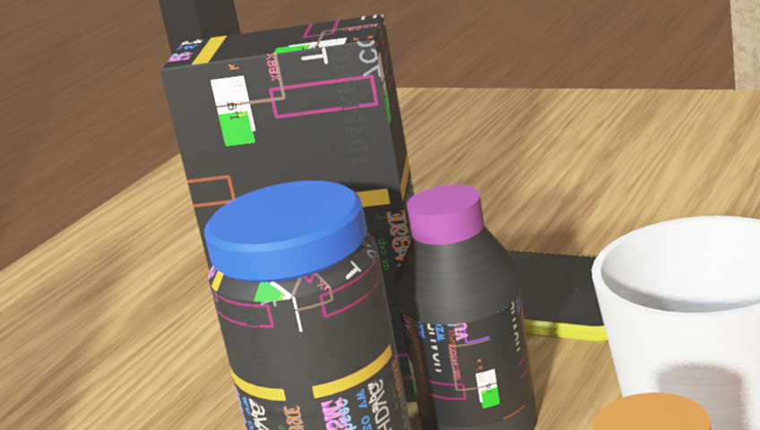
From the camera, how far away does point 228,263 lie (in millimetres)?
454

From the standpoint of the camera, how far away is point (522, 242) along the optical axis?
2.377ft

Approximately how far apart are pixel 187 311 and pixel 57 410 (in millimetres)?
103

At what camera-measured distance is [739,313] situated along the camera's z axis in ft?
1.37

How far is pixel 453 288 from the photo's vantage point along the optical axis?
0.51m

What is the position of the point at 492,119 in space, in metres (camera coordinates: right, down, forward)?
(0.080, -0.068, 0.916)

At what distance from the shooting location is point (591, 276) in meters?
0.66

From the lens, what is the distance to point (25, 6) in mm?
4856

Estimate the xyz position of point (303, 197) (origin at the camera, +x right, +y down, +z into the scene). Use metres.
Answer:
(-0.028, -0.007, 0.478)

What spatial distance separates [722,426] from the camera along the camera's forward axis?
1.452ft

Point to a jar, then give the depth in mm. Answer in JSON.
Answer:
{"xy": [305, 311], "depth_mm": 451}

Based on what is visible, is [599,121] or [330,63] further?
[599,121]

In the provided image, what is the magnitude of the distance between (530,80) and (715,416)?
2.68m

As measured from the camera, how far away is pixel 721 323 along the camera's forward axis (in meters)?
0.42

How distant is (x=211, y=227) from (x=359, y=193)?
9.9 cm

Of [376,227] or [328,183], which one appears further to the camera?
[376,227]

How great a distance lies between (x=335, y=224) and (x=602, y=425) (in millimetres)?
147

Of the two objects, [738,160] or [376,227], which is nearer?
[376,227]
